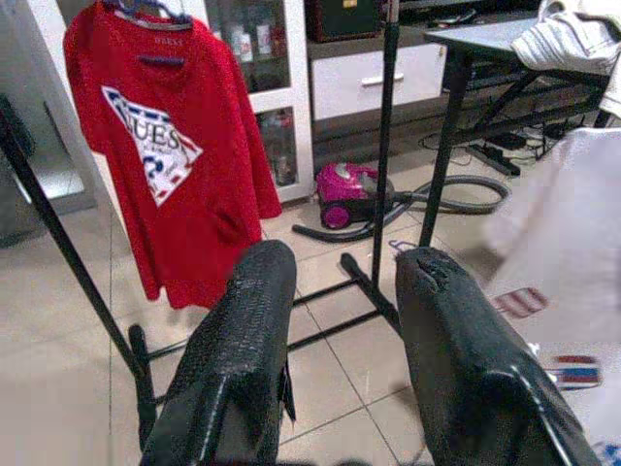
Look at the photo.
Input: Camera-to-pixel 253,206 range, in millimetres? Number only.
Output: 659
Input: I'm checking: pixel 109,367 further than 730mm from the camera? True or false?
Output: True
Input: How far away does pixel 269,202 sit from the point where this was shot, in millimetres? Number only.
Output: 694
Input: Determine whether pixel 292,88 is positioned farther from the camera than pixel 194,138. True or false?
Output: True
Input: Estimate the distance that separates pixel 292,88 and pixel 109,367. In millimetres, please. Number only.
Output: 970
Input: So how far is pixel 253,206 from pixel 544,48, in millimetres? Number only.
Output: 496
